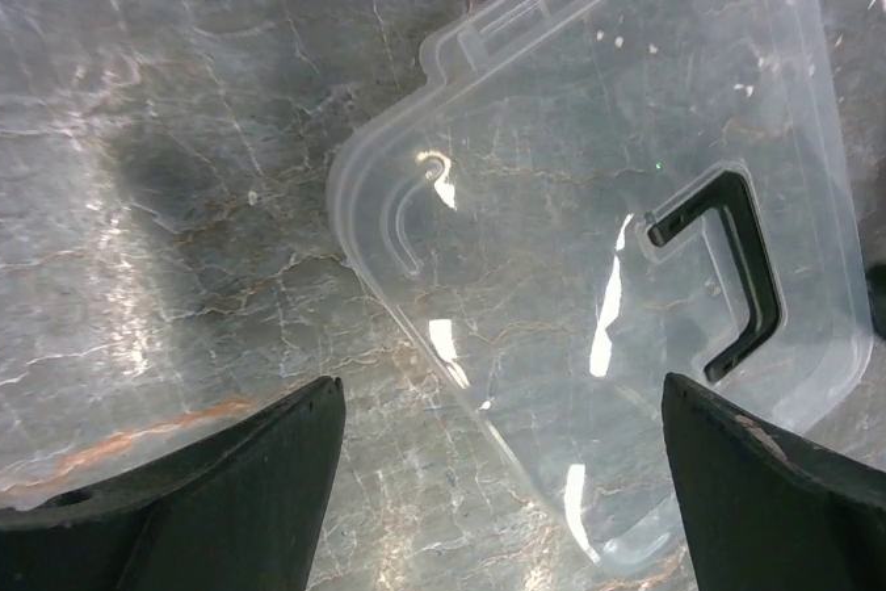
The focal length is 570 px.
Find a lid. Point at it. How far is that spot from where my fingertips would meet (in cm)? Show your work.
Where the fingertips would meet: pixel (500, 388), depth ≈ 14.9 cm
Lid: pixel (593, 210), depth ≈ 20.1 cm
Ahead = object depth - fingertip depth = 20.1 - 14.9 = 5.2 cm
Right of the fingertips ≈ 3.2 cm
Down from the fingertips ≈ -5.6 cm
Distance = √(ahead² + right² + down²) = √(5.2² + 3.2² + (-5.6)²) = 8.3 cm
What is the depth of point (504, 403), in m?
0.22
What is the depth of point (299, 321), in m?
0.17
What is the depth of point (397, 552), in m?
0.22
